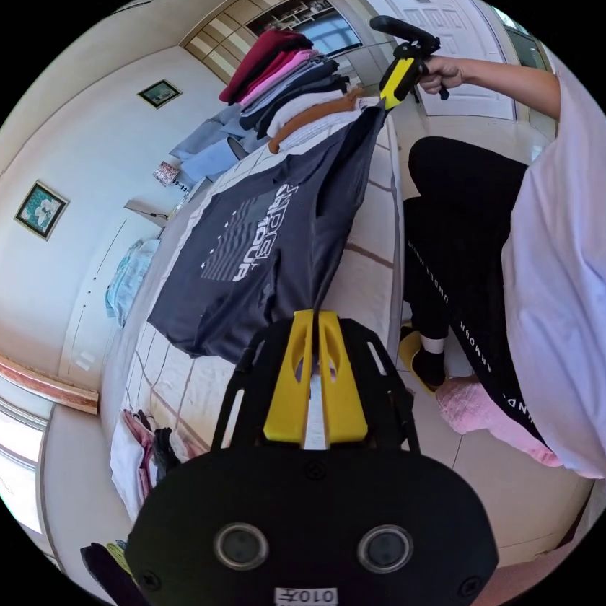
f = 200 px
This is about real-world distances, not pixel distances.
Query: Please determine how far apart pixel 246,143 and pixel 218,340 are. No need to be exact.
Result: 237 centimeters
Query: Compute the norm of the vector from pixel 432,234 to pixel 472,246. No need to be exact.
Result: 12 centimeters
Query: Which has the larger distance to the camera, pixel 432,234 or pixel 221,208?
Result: pixel 221,208
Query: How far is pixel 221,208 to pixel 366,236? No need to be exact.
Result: 68 centimeters
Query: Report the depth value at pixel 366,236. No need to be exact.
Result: 33 centimeters
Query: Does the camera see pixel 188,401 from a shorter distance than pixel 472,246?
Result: no
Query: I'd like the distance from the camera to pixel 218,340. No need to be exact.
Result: 36 centimeters
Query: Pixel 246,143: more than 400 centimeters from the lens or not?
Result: no
